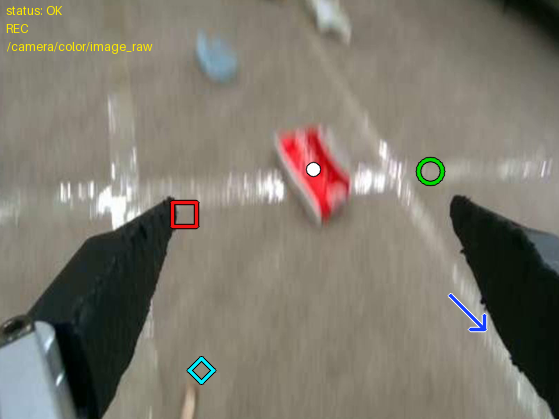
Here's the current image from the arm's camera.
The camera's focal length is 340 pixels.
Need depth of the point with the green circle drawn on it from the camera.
81.0 cm or so.

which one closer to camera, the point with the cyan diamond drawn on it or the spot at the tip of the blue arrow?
It's the point with the cyan diamond drawn on it.

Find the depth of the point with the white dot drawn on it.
Looks like 64.4 cm.

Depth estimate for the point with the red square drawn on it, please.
I'd say 54.3 cm.

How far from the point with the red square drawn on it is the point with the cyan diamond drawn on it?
Approximately 20.1 cm.

